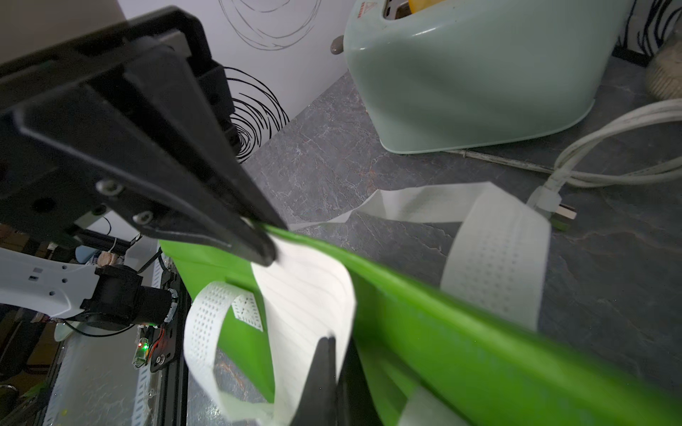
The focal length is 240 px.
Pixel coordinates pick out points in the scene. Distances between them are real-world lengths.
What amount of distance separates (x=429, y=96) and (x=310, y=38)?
39.3 centimetres

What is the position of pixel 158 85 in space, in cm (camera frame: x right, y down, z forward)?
(-6.1, -4.2, 8.4)

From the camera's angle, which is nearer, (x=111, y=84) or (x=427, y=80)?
(x=111, y=84)

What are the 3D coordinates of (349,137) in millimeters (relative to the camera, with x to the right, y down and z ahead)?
(28, -124, 428)

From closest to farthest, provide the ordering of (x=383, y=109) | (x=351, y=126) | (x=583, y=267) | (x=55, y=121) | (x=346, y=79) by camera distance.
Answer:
(x=55, y=121), (x=583, y=267), (x=383, y=109), (x=351, y=126), (x=346, y=79)

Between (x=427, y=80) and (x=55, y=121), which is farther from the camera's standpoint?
(x=427, y=80)

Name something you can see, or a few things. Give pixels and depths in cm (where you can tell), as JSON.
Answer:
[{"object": "mint toaster", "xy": [480, 74], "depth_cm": 21.3}, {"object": "receipt", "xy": [306, 295]}]

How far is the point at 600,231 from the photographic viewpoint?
0.213 metres

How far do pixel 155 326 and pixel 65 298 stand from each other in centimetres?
15.9

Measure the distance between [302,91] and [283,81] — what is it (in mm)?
50

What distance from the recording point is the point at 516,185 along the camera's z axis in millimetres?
260

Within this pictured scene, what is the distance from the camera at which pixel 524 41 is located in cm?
18.4

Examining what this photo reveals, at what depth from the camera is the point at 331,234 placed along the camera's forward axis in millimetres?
362

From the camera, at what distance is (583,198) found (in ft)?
0.746

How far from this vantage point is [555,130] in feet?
0.801

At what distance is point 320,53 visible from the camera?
54.3cm

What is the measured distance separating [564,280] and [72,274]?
0.606 meters

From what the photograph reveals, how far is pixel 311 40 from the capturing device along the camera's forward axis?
52.1 centimetres
